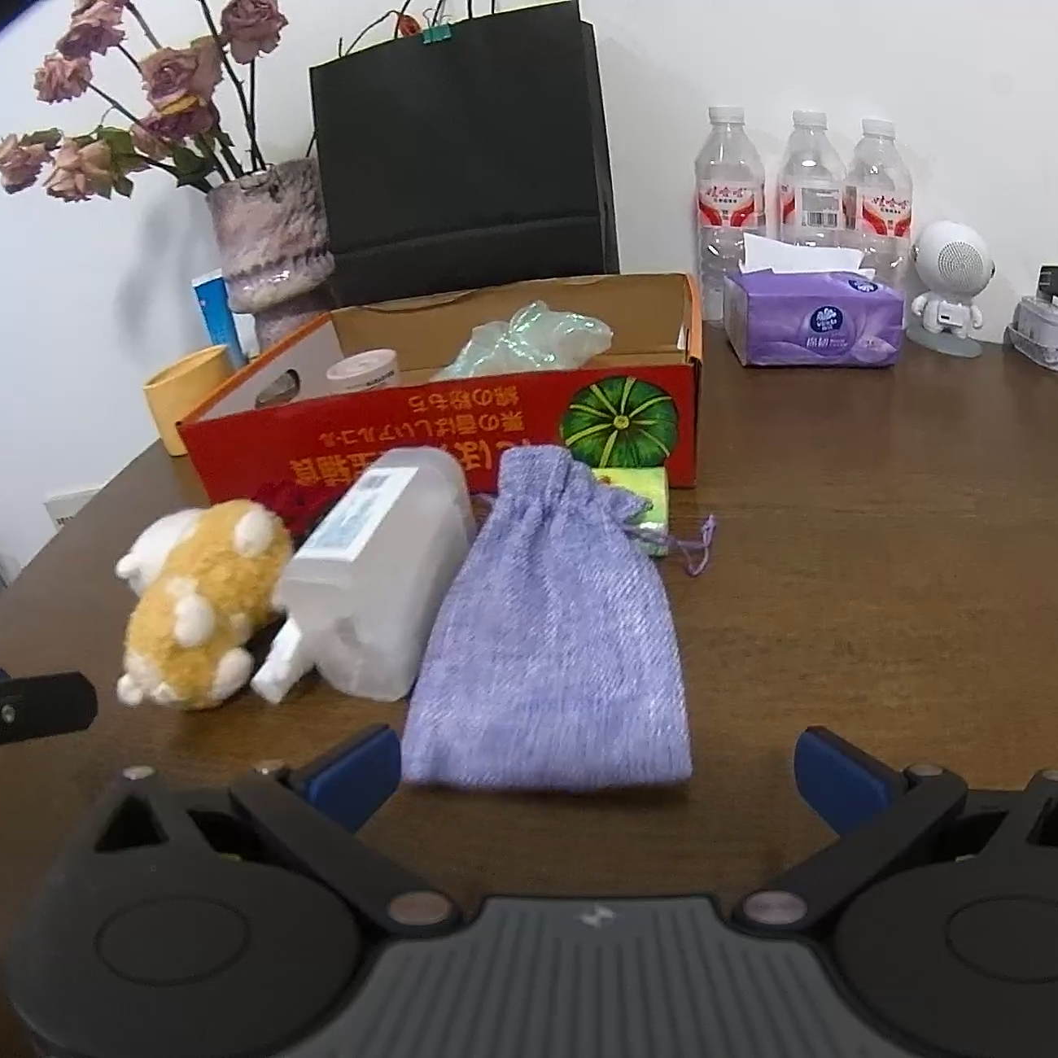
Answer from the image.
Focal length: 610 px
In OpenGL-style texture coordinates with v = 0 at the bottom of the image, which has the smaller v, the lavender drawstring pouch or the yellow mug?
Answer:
the lavender drawstring pouch
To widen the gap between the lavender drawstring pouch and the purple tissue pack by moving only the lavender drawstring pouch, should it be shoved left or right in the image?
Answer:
left
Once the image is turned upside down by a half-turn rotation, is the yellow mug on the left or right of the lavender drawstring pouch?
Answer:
right
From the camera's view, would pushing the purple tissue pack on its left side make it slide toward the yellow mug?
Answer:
no
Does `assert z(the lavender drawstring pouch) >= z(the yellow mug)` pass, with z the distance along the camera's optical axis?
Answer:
no
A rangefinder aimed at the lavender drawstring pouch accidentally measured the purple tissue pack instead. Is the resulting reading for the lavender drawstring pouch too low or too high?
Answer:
too high
